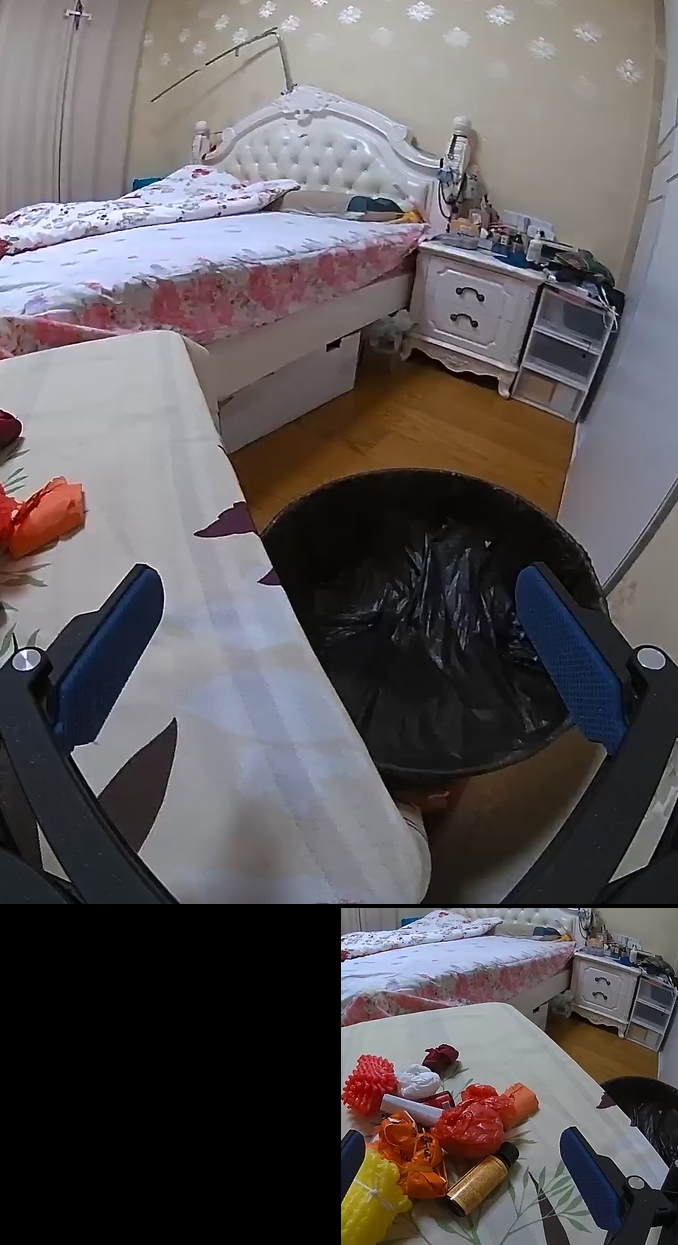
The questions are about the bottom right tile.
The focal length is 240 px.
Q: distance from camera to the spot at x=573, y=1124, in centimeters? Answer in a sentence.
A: Seen from the camera, the spot at x=573, y=1124 lies at a depth of 23.9 cm.
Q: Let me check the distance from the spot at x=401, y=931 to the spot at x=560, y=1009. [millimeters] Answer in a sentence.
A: The direct distance between the spot at x=401, y=931 and the spot at x=560, y=1009 works out to 1547 mm.
